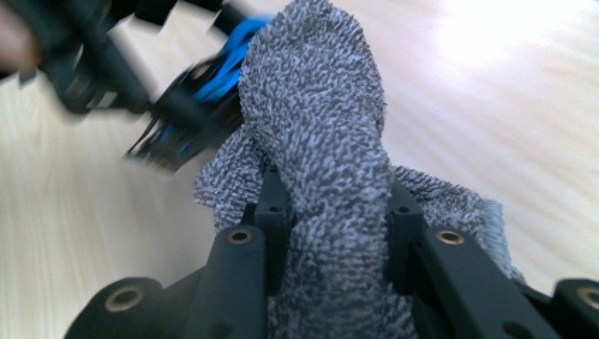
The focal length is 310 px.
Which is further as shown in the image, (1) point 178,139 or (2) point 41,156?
(2) point 41,156

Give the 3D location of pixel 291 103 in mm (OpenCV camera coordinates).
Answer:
(-2, -19, 88)

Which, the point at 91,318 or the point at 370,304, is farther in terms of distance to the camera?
the point at 370,304

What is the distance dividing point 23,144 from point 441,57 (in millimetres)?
441

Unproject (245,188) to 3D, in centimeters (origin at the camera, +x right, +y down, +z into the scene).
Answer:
(-1.7, 0.6, 9.6)

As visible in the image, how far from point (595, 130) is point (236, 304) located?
283 millimetres

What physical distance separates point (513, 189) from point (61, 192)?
37.3 cm

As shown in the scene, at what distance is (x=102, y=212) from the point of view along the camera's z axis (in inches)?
10.28

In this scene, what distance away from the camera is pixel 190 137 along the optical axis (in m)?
0.15

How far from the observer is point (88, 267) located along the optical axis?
0.770 ft

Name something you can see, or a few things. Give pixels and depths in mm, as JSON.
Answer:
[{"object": "grey cloth", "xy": [317, 127], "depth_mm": 82}]

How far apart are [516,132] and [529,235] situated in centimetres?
8.2

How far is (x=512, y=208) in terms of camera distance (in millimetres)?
201

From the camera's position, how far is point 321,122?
3.26 inches

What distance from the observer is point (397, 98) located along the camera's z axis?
0.882 feet

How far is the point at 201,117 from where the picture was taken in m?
0.14

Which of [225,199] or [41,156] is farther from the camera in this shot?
[41,156]

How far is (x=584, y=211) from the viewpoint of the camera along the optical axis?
0.19m
